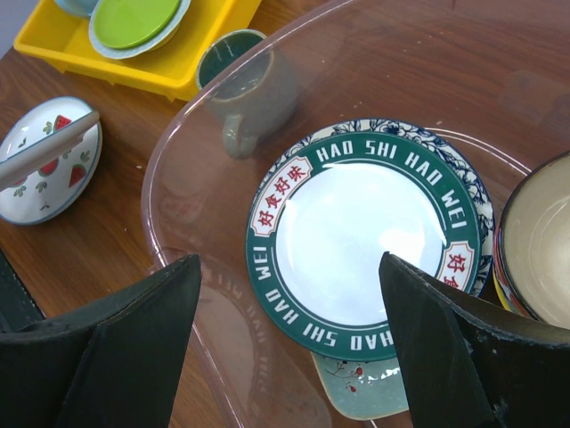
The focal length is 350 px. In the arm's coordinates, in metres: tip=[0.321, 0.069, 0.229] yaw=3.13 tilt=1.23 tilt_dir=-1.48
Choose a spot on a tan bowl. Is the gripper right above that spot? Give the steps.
Tan bowl: at (533, 236)
Where the gripper would land: (345, 302)
Gap right in the picture ≈ 0.131 m
Gap up in the picture ≈ 0.032 m
Picture right, in the arm's axes = (cos(yaw), sin(yaw)) = (cos(3.13), sin(3.13)) = (-1.000, 0.012)
Picture up, in the arm's axes = (-sin(yaw), cos(yaw)) = (-0.012, -1.000)
Move = gap right × picture right + gap up × picture up = 0.131 × (-1.000, 0.012) + 0.032 × (-0.012, -1.000) = (-0.131, -0.030) m
Goal = tip + move = (0.321, 0.069) + (-0.131, -0.030) = (0.190, 0.039) m
Length of the move = √((-0.131)² + (-0.030)²) = 0.134 m
Lined up (within 0.02 m)? 0.134 ≥ 0.02, so no
